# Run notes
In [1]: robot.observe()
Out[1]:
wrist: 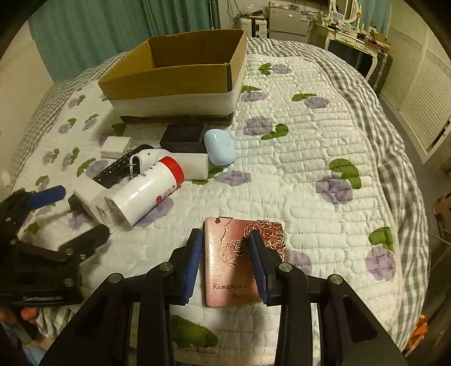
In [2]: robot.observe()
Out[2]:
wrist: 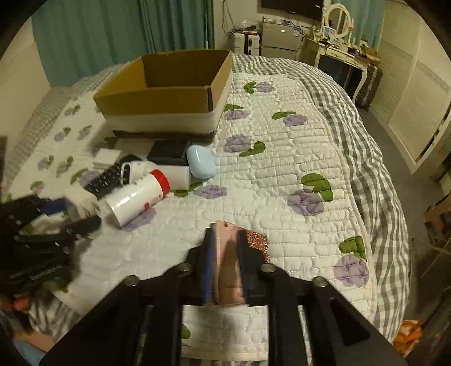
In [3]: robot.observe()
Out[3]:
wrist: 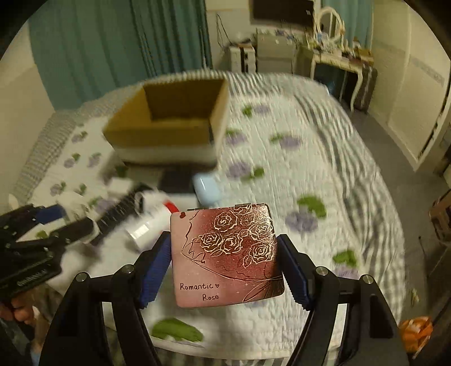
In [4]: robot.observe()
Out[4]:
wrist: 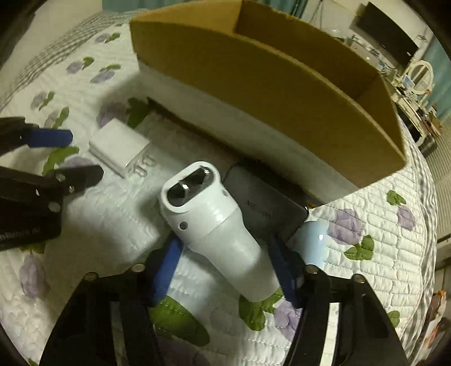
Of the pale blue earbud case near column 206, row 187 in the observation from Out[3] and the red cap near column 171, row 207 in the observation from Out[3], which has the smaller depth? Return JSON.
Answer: {"result": "red cap"}
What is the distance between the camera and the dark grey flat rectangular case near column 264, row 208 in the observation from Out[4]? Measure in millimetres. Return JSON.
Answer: {"result_mm": 112}
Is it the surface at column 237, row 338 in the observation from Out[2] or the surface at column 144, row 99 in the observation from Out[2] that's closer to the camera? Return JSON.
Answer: {"result": "surface at column 237, row 338 in the observation from Out[2]"}
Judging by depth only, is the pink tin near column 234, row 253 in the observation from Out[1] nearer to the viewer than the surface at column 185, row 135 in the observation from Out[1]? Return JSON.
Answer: {"result": true}
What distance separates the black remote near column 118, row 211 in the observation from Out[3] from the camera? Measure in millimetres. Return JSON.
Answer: {"result_mm": 249}
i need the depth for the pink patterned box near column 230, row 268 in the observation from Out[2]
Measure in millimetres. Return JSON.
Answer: {"result_mm": 100}
